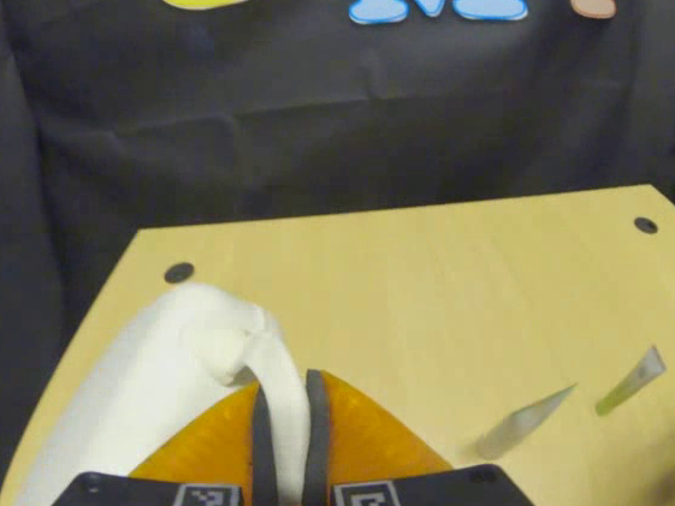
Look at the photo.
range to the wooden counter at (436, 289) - 64.8 cm
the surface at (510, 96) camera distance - 88.4 cm
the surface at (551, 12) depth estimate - 73.4 cm
